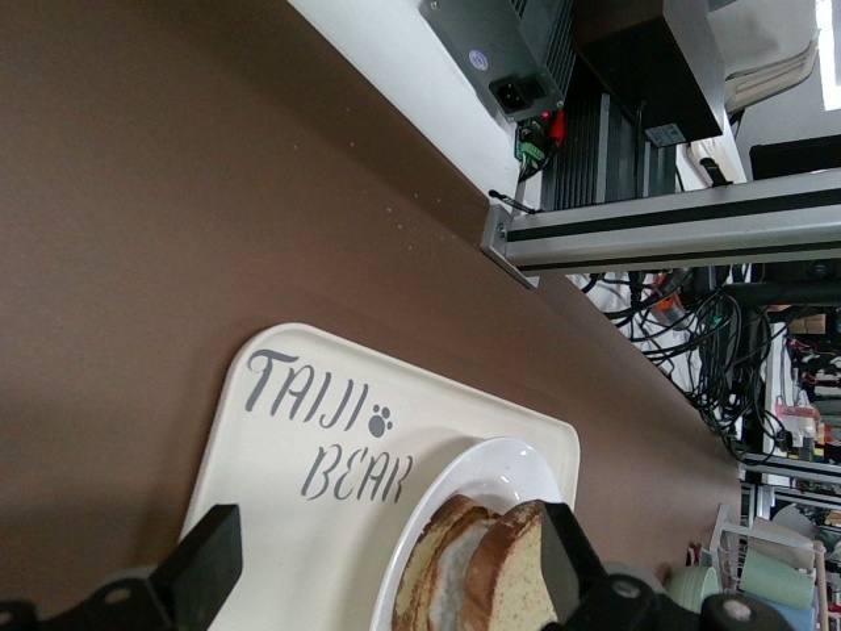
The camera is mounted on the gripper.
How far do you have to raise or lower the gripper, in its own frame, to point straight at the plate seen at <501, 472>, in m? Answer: 0.074 down
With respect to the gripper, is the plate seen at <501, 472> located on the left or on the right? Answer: right
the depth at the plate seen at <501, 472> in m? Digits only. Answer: 0.391
